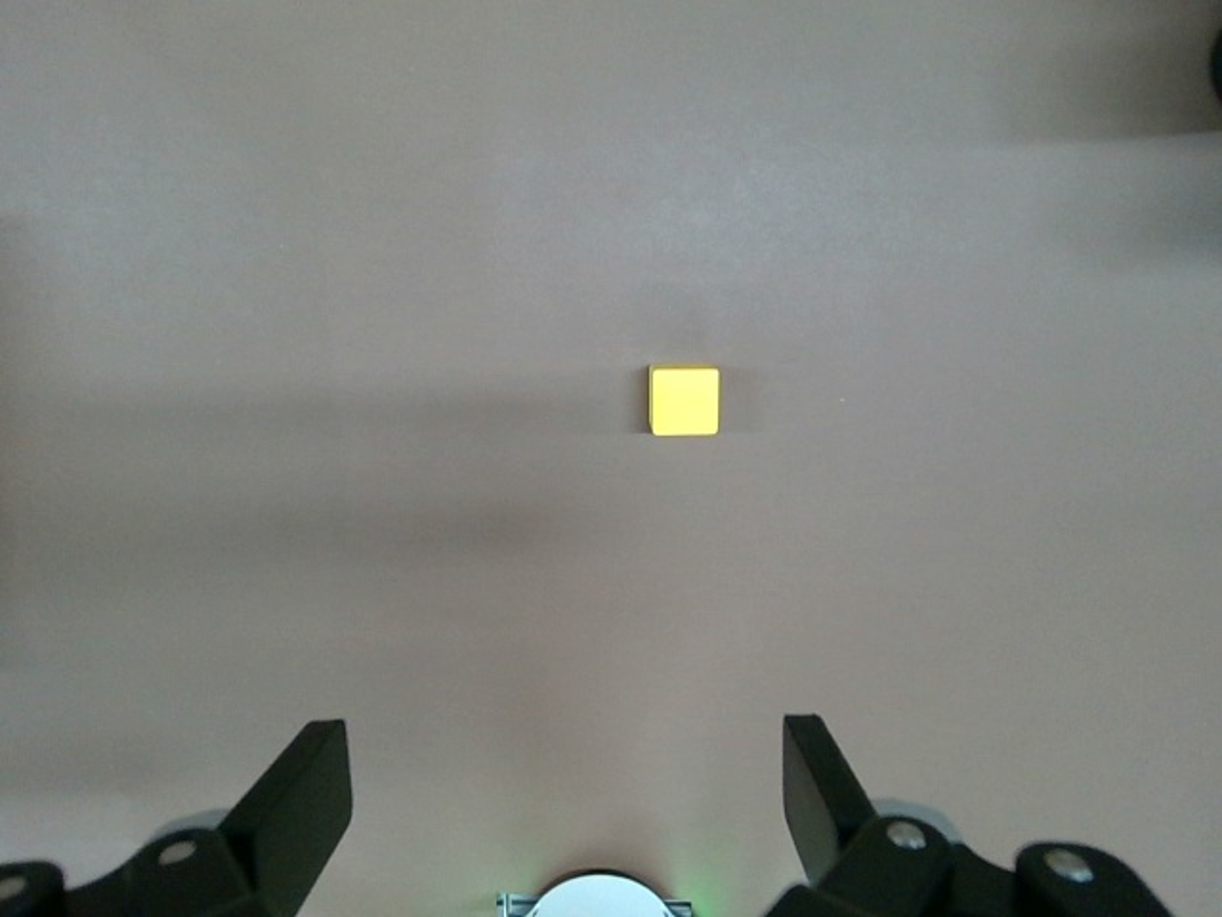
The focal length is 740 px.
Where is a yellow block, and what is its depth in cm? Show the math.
Pixel: (684, 392)
Opposite edges: (684, 365), (684, 434)
Size in pixels = 434 - 365 = 69 px
Real size ≈ 5.1 cm
Depth = focal length × real size / size in pixels = 740 × 5.1 / 69 = 54.7 cm
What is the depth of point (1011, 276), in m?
0.573
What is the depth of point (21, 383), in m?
0.595
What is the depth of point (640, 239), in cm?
56.8
